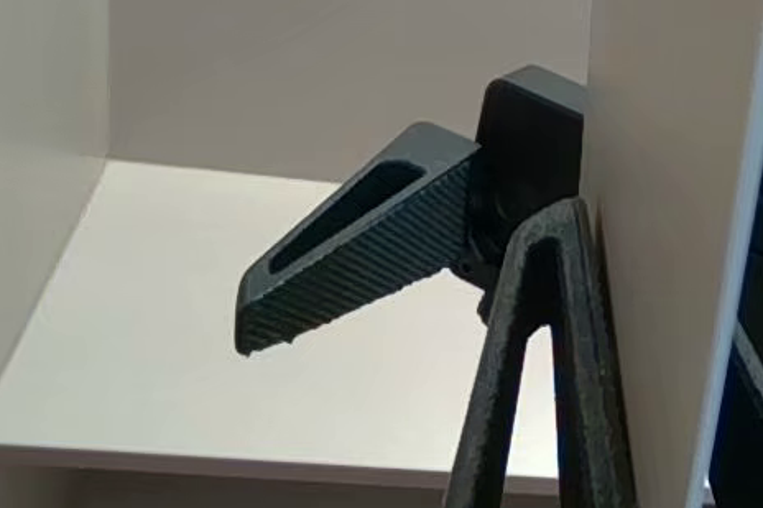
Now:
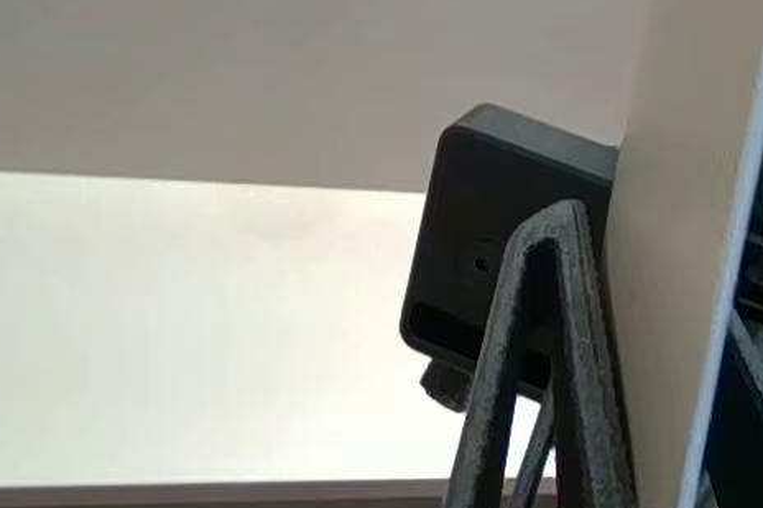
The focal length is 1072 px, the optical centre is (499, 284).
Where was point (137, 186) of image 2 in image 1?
[282, 191]
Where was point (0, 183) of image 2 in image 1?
[162, 182]
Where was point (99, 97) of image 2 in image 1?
[254, 108]
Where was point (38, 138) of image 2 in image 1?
[198, 144]
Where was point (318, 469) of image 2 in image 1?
[436, 458]
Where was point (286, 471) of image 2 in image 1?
[407, 457]
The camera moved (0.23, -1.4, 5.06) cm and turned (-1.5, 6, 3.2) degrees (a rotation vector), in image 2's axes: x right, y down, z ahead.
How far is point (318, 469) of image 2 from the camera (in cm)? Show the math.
Same point in image 1: (436, 458)
Lens distortion: small
Without the rotation = (436, 458) rotated by (1.5, -6, -3.2) degrees = (332, 438)
Disparity in y = 438 - 469 = -31 px
Pixels from centre = 438 - 284 = 154 px
Depth = (focal length · move down - pixels from centre · move ahead) / disparity = (1072 · (-1.4) - 154 · 5.06) / (-31) = (-1500.8 - 779.24) / (-31) = -2280.04 / (-31) = 73.5 cm
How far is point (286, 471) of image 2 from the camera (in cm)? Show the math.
Same point in image 1: (407, 457)
Lens distortion: small
Without the rotation = (407, 457) rotated by (1.5, -6, -3.2) degrees = (302, 439)
Disparity in y = 439 - 471 = -32 px
Pixels from centre = 439 - 284 = 155 px
Depth = (focal length · move down - pixels from centre · move ahead) / disparity = (1072 · (-1.4) - 155 · 5.06) / (-32) = (-1500.8 - 784.3) / (-32) = -2285.1 / (-32) = 71.4 cm
